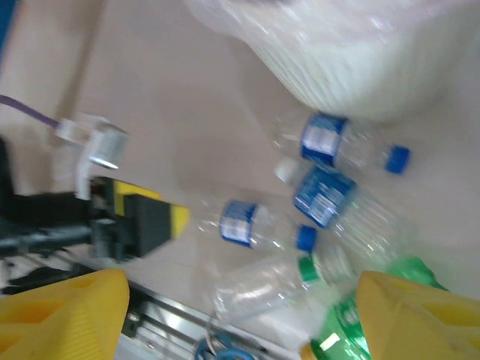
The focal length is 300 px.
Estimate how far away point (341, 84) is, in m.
0.252
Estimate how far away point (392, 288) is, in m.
0.078
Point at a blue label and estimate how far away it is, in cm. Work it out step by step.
Location: (237, 215)
Opposite edges: (233, 241), (240, 201)
Apparent size = √((240 − 233)² + (241 − 201)²) = 41 px
True size ≈ 5.2 cm
Depth = focal length × true size / apparent size = 300 × 5.2 / 41 = 38.0 cm
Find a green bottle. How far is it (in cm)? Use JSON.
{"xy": [340, 341], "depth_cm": 28.6}
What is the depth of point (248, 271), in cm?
35.2
